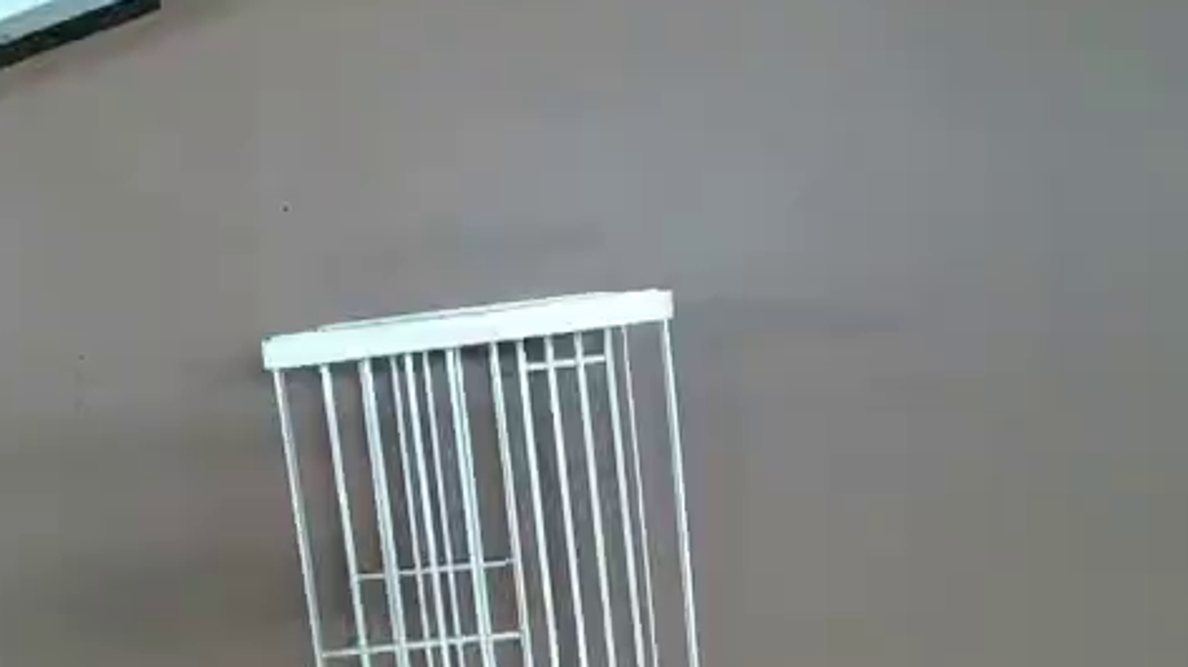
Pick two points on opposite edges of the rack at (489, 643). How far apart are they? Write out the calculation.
Actual size ≈ 23.9 cm
Edges: (316, 663), (694, 624)
Size in the image = √((694 − 316)² + (663 − 624)²) = 380 px
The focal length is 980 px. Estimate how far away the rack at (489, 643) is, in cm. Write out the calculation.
Depth = focal length × actual size / size in the image = 980 × 23.9 / 380 = 61.6 cm
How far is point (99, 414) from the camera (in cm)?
59.9
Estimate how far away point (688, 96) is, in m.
0.57
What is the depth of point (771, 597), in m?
0.61
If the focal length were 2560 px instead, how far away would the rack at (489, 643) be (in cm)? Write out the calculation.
Depth = focal length × actual size / size in the image = 2560 × 23.9 / 380 = 161.0 cm
